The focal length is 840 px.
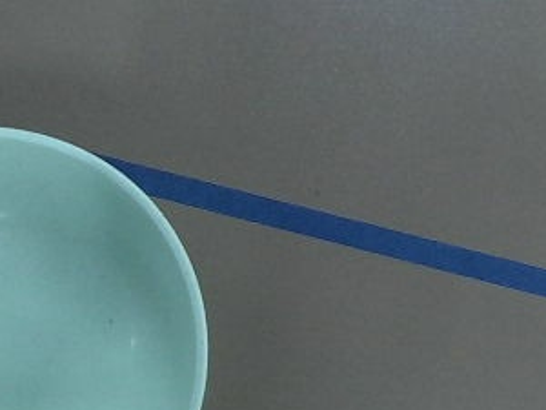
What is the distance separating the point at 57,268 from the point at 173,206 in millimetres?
45

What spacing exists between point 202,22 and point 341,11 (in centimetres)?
5.2

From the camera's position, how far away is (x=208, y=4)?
0.311 m

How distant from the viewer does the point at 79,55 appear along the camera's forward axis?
1.020 ft

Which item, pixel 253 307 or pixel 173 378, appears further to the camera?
pixel 253 307

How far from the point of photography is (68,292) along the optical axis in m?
0.296

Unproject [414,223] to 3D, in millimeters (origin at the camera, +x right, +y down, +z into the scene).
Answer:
(52, 7, 308)

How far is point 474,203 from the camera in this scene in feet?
1.010

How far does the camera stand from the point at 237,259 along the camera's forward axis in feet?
1.011

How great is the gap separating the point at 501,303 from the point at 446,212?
0.128ft

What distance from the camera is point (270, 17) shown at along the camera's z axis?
0.311m

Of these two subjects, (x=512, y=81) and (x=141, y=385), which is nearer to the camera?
(x=141, y=385)

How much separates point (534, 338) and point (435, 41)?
0.381 ft

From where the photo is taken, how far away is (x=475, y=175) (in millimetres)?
308

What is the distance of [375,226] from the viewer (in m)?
0.307

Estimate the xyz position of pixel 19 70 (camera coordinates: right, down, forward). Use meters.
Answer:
(-0.092, -0.049, 0.311)

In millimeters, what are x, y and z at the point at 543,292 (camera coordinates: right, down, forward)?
(100, 32, 306)

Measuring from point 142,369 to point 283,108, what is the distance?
0.104m

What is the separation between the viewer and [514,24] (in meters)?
0.310

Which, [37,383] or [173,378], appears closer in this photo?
[173,378]

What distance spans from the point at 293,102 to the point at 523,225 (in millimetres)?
97
